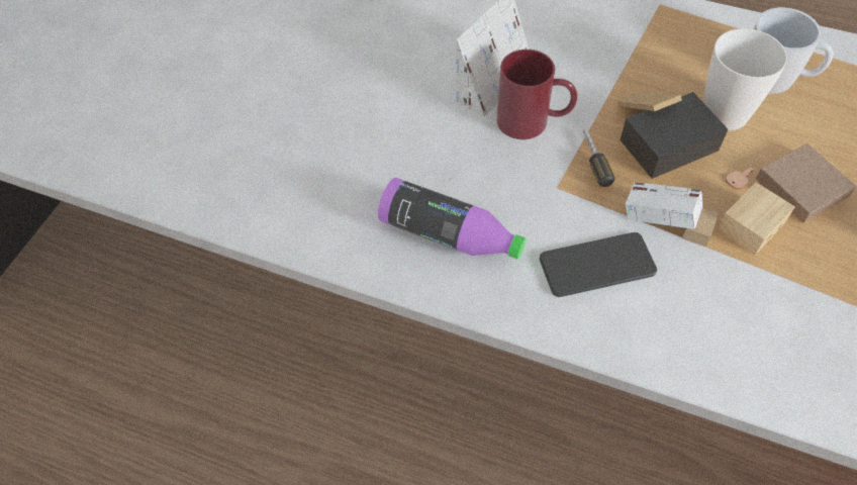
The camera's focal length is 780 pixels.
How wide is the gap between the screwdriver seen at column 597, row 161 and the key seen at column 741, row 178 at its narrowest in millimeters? 156 mm
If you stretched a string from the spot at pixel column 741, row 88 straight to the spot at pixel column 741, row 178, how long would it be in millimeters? 123 mm
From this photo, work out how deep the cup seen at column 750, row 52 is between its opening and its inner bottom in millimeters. 110 mm
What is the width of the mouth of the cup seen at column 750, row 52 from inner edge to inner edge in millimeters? 92 mm
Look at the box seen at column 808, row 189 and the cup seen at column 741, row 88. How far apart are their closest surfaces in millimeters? 76 mm
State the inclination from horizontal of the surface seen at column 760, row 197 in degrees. 0°
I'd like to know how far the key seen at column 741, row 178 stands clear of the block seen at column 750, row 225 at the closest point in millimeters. 18 mm
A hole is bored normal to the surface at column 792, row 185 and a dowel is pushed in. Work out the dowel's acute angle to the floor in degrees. 90°
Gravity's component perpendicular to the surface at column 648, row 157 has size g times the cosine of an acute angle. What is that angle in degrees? 90°
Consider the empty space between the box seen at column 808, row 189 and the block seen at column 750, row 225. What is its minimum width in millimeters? 20 mm
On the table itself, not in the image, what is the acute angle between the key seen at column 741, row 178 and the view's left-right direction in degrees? 37°
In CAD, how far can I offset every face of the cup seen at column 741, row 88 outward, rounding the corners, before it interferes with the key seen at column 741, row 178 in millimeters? 72 mm
